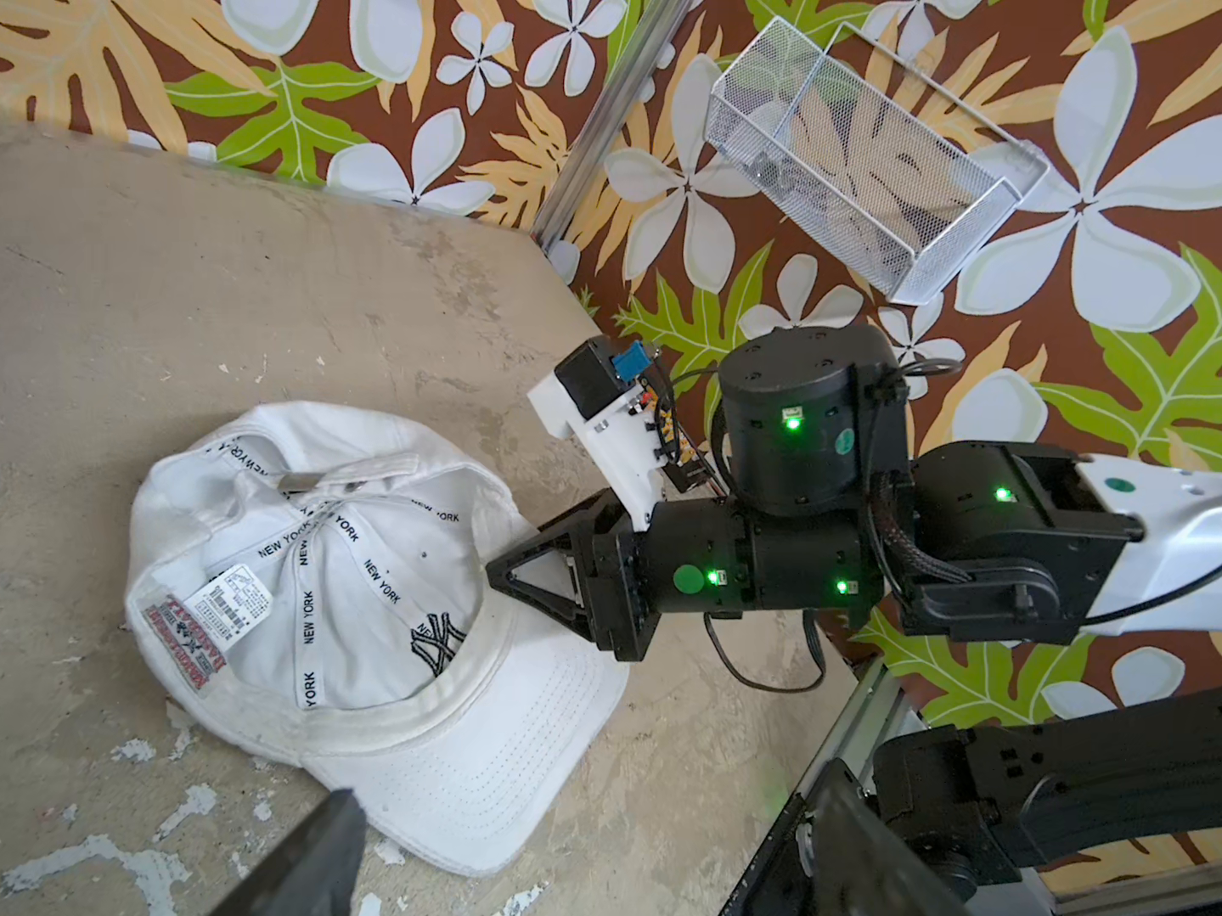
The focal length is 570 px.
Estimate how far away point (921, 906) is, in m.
0.068
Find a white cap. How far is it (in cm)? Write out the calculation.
Pixel: (395, 681)
Endpoints: (152, 469), (582, 752)
Apparent size = √((582 − 152)² + (752 − 469)²) = 515 px
True size ≈ 28.5 cm
Distance from the camera = focal length × true size / apparent size = 570 × 28.5 / 515 = 31.5 cm
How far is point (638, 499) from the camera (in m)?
0.289
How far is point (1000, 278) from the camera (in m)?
0.555
